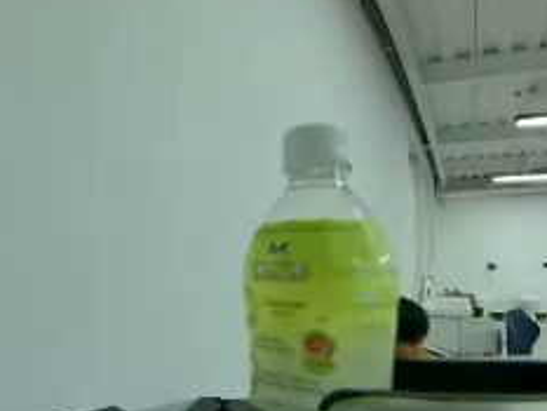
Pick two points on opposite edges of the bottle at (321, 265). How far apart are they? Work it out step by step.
Physical span ≈ 5.6 cm
Endpoints: (245, 265), (395, 265)
Span in the image = 395 - 245 = 150 px
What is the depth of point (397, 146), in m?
2.64
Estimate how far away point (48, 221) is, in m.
0.38
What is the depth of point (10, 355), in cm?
33.1
